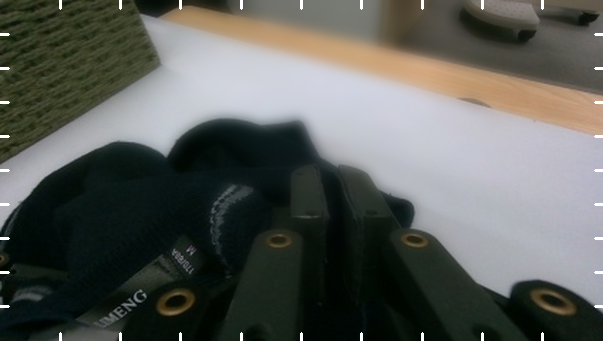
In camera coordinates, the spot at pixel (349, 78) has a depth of 34 cm.
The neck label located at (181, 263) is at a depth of 10 cm.
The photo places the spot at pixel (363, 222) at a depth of 8 cm.
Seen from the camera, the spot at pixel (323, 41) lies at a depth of 44 cm.
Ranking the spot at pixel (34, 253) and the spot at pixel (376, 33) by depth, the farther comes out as the spot at pixel (376, 33).
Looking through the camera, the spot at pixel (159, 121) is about 33 cm away.
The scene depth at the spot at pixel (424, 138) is 27 cm.
